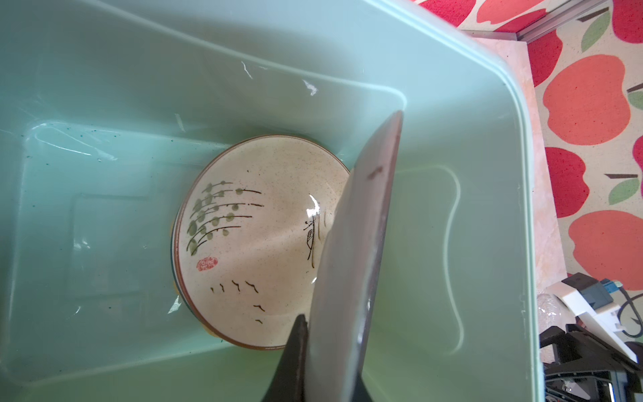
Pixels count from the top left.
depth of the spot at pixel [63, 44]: 0.114 m.
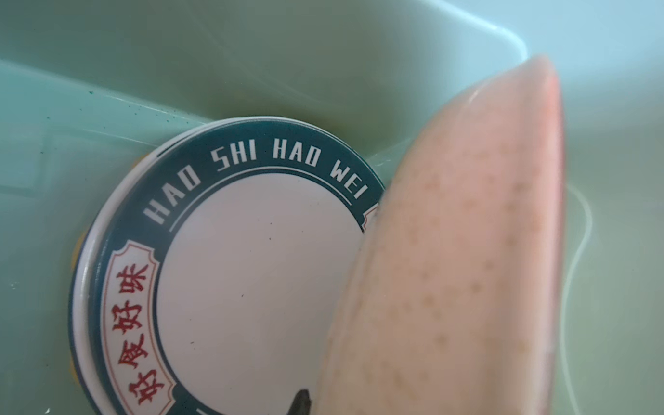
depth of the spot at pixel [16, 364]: 0.156 m.
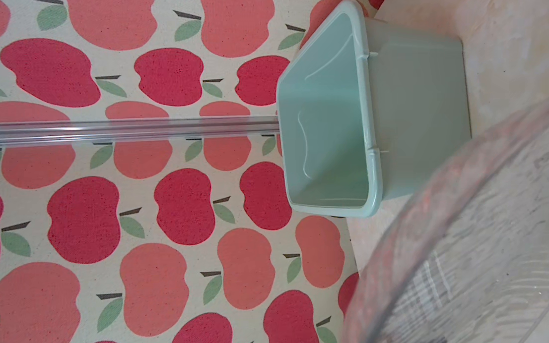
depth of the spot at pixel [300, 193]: 0.705 m.
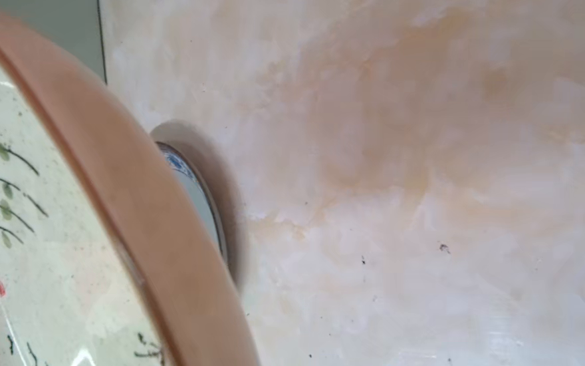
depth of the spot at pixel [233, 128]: 0.294 m.
